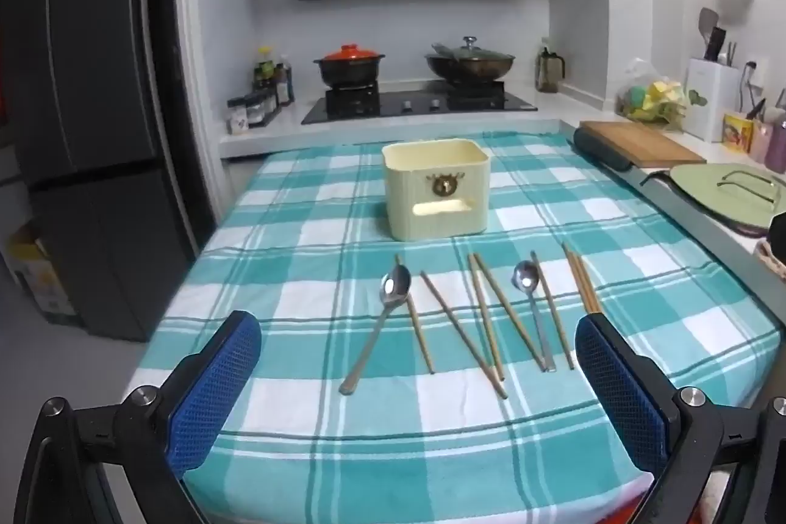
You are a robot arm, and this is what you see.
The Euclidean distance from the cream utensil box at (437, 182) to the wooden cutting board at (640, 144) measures 55.7 cm.
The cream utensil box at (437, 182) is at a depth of 55.5 cm.
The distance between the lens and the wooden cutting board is 77.0 cm.
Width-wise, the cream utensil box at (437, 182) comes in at 15.7 cm.
